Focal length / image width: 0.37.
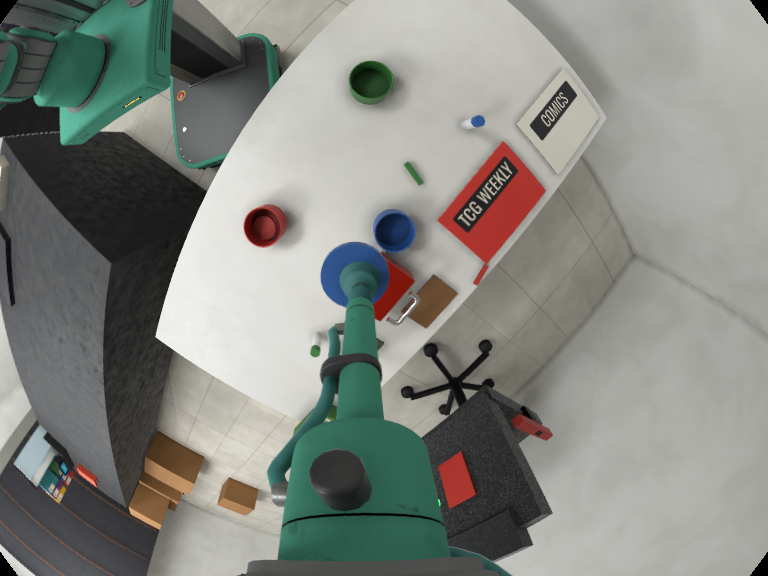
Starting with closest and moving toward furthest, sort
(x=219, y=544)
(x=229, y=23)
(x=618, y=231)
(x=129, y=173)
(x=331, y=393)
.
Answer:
(x=331, y=393) < (x=129, y=173) < (x=229, y=23) < (x=618, y=231) < (x=219, y=544)

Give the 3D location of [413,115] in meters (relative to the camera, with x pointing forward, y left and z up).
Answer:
(0.533, -0.065, 0.378)

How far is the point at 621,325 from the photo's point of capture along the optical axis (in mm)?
1471

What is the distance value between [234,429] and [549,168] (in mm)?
2598

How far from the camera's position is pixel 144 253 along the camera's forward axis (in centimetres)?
63.3

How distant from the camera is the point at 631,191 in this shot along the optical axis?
110.2cm

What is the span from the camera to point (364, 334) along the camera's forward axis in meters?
0.137

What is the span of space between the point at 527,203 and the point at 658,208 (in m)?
1.217

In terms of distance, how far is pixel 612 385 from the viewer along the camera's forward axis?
1321mm

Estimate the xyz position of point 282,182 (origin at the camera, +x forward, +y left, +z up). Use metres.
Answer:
(0.567, 0.226, 0.235)

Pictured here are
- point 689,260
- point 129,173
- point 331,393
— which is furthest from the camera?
point 689,260

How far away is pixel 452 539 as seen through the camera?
736mm

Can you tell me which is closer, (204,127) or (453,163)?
(453,163)

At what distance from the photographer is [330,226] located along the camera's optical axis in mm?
620

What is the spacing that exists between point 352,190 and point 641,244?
2081mm

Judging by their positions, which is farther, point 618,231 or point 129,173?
point 618,231

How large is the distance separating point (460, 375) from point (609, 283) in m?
1.375

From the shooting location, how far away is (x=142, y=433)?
55.17 inches

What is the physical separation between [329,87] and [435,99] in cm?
23.4

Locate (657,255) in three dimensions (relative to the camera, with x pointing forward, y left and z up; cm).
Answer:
(128.1, -190.1, 22.6)

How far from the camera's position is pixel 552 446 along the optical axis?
4.744 ft

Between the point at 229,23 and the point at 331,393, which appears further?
the point at 229,23

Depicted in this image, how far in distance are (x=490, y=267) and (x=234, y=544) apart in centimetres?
509.1
